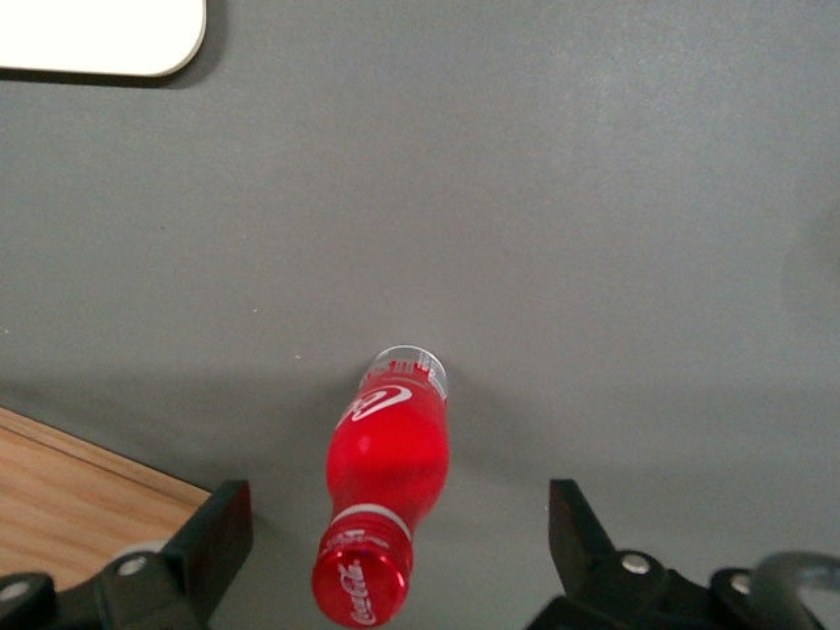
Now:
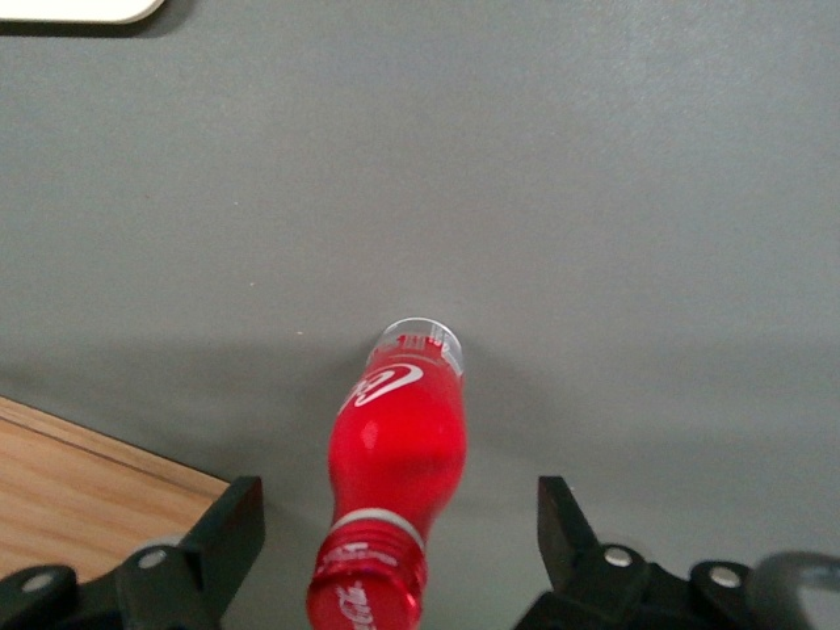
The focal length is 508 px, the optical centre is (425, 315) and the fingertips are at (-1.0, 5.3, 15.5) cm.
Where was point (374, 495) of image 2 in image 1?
[368, 493]
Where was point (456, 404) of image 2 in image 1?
[441, 422]
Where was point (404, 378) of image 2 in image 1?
[396, 398]
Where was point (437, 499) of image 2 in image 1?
[424, 501]
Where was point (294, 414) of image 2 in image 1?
[288, 433]
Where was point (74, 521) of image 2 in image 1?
[79, 528]
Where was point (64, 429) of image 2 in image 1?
[69, 443]
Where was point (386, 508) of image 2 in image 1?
[379, 504]
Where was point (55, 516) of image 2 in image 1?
[62, 522]
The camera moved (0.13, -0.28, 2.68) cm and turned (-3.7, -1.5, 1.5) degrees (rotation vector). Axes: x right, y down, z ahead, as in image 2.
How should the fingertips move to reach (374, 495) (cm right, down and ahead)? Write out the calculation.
Same point in image 1: (368, 493)
Lens distortion: small
Without the rotation = (368, 493) rotated by (3.7, 1.5, -1.5) degrees = (387, 458)
Shift in y = 458 - 495 = -37 px
Pixels from centre = 458 - 315 = 143 px
Depth = (focal length * move down - pixels from centre * move ahead) / shift = (508 * (-0.28) - 143 * 2.68) / (-37) = (-142.24 - 383.24) / (-37) = -525.48 / (-37) = 14.2 cm
Right of the camera = (x - centre x) * depth / focal length = (374 - 425) * 14.2 / 508 = -1.4 cm
Down from the camera = (y - centre y) * depth / focal length = (495 - 315) * 14.2 / 508 = 5.0 cm
From the fingertips = (right, down, depth) - fingertips = (-1.4, 5.0, 14.2) - (-1.0, 5.3, 15.5) = (-0.4, -0.3, -1.3) cm
Between the fingers? yes
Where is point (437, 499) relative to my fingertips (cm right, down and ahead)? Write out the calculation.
Same point in image 1: (424, 501)
Lens distortion: small
Without the rotation = (424, 501) rotated by (3.7, 1.5, -1.5) degrees = (442, 464)
Shift in y = 464 - 499 = -35 px
Pixels from centre = 464 - 315 = 149 px
Depth = (focal length * move down - pixels from centre * move ahead) / shift = (508 * (-0.28) - 149 * 2.68) / (-35) = (-142.24 - 399.32) / (-35) = -541.56 / (-35) = 15.5 cm
Right of the camera = (x - centre x) * depth / focal length = (437 - 425) * 15.5 / 508 = 0.4 cm
Down from the camera = (y - centre y) * depth / focal length = (499 - 315) * 15.5 / 508 = 5.6 cm
From the fingertips = (right, down, depth) - fingertips = (0.4, 5.6, 15.5) - (-1.0, 5.3, 15.5) = (1.4, 0.3, 0.0) cm
Between the fingers? yes
